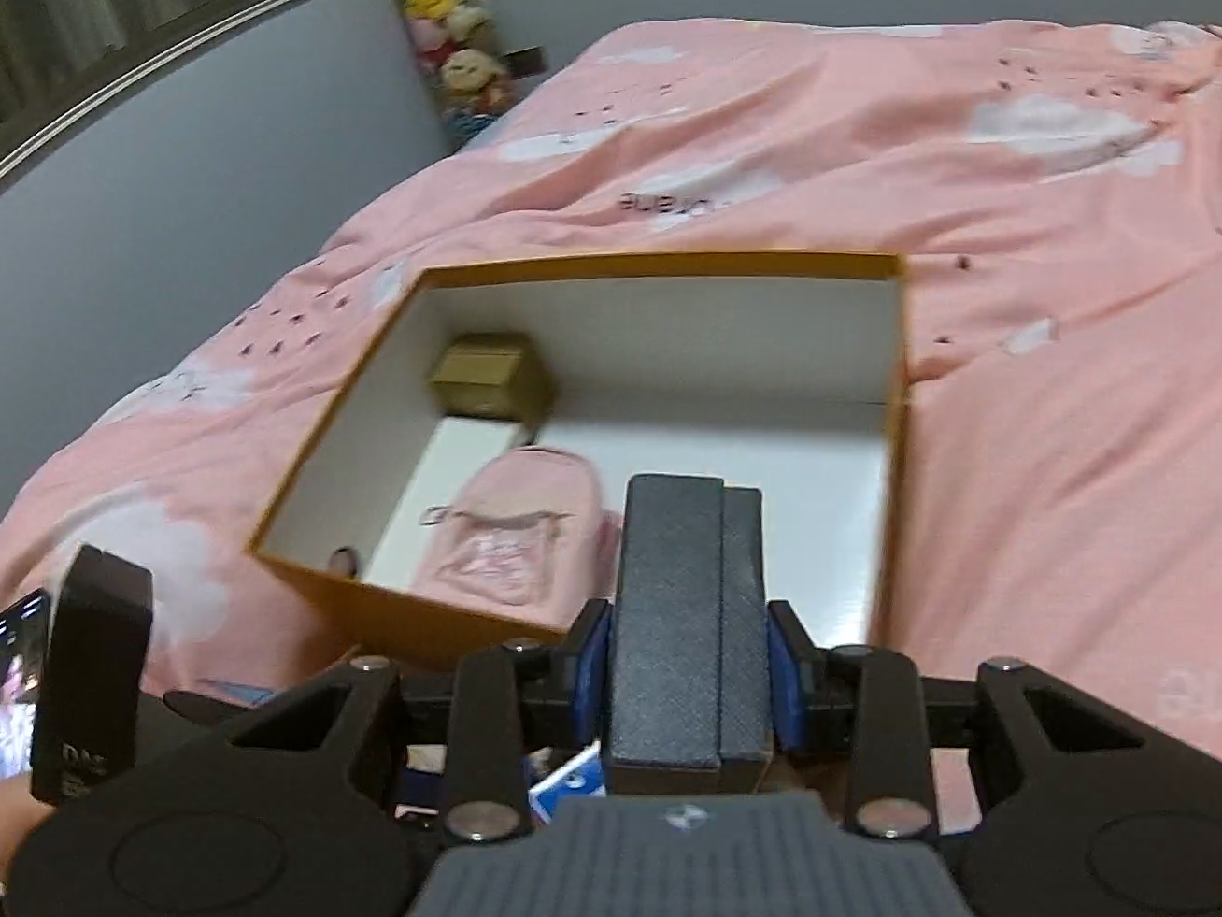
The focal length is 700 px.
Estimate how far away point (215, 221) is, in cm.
128.0
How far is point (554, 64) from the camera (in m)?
1.928
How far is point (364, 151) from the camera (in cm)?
170.3
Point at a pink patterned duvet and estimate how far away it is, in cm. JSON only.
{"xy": [1176, 245], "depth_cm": 44.5}
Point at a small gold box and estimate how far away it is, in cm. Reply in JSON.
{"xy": [491, 376], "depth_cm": 41.2}
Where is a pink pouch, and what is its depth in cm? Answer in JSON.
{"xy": [517, 540], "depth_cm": 33.5}
